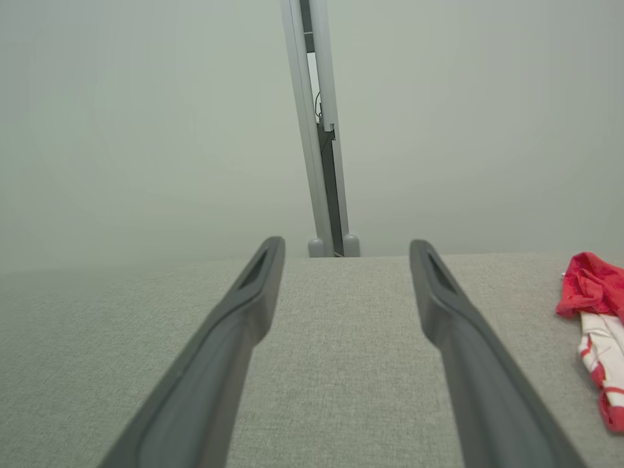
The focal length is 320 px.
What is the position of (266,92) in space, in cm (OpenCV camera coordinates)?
(-9.1, -29.0, 68.3)

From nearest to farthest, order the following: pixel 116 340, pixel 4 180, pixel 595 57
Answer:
pixel 116 340 < pixel 595 57 < pixel 4 180

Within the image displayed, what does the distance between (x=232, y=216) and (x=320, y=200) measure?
0.734 ft

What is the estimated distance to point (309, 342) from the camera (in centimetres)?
27.2

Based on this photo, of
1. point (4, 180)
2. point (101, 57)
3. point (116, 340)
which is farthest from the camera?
point (4, 180)

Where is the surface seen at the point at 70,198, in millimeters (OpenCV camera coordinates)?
(-620, -89, 883)

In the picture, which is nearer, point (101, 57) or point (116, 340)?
point (116, 340)

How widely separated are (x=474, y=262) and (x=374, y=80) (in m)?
0.44

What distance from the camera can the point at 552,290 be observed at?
0.947ft

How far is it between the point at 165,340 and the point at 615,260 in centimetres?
51.8

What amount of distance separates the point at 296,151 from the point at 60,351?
0.54m

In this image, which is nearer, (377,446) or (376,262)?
(377,446)

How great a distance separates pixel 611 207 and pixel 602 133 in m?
0.17

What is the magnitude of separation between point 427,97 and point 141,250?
2.660 feet

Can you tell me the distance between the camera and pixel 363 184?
725 mm

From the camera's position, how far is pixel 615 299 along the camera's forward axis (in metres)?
0.22

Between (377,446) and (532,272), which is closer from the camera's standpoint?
(377,446)

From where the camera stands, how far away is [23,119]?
816 millimetres

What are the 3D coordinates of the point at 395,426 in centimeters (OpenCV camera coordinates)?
(5.3, 12.4, 18.8)

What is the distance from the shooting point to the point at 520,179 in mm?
644

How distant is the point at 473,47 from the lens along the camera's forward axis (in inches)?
22.65

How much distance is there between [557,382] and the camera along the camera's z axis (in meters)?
0.19

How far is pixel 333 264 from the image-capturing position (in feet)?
1.37
